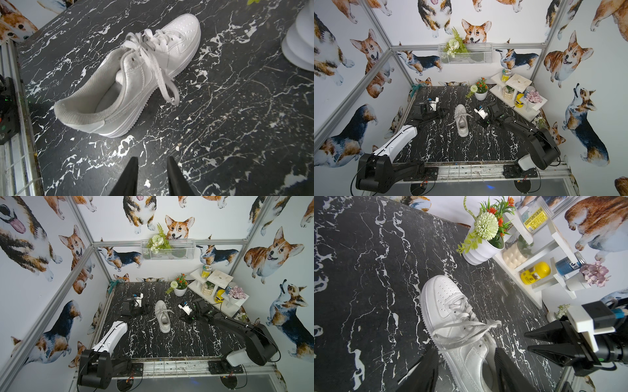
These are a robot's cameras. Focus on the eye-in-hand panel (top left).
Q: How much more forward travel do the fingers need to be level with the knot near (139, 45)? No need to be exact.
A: 4in
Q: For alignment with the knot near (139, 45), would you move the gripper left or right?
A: left
